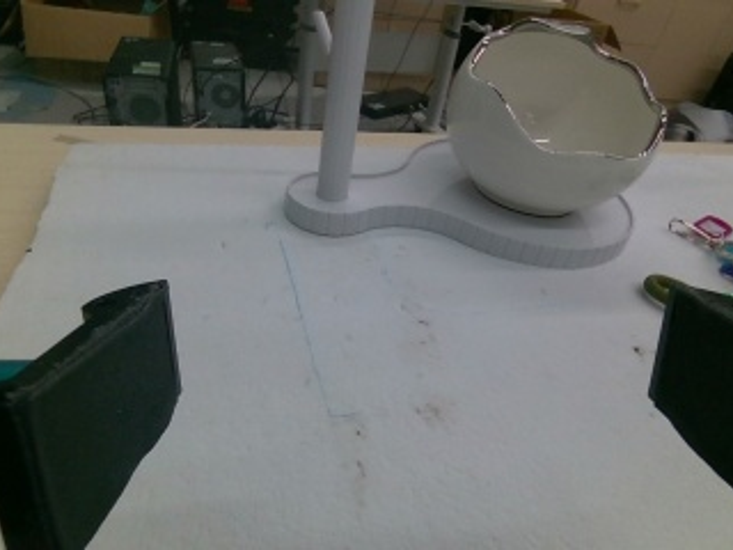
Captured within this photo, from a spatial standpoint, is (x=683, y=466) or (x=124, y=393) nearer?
(x=124, y=393)

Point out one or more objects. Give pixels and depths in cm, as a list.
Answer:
- egg-shaped bowl (555,127): 37.2 cm

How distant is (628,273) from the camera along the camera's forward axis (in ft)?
1.05

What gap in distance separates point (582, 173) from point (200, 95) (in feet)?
4.93

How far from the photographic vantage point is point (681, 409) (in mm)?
87

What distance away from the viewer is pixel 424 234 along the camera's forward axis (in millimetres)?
320

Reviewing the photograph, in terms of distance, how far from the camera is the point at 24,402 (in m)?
0.05

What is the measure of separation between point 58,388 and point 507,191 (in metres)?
0.29

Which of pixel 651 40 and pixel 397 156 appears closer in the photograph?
pixel 397 156

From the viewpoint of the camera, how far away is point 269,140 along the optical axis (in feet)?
1.44

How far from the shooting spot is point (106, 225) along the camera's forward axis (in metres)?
0.28

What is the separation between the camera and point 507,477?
191 millimetres

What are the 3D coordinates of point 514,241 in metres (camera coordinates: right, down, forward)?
(0.091, -0.021, 0.307)

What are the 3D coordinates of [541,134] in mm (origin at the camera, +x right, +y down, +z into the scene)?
(132, -106, 374)

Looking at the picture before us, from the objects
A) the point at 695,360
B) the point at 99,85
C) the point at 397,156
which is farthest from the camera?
the point at 99,85

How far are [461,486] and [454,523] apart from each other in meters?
0.01

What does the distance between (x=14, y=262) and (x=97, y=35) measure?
217.5 cm

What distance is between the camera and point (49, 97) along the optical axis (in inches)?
78.74
